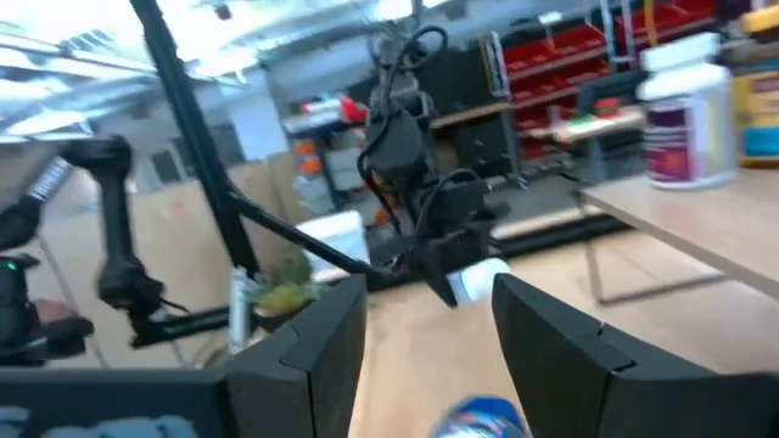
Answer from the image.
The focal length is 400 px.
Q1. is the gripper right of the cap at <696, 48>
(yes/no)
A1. No

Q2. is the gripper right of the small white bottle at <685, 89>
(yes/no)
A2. No

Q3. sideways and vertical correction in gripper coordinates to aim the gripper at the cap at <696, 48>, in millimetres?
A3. 254 mm to the right, 77 mm up

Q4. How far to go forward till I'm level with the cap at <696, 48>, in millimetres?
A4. Roughly 275 mm

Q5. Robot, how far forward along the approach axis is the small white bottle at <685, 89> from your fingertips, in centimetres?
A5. Roughly 26.8 cm

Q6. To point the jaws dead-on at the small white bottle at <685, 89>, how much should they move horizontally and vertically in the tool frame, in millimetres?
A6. 249 mm to the right, 43 mm up

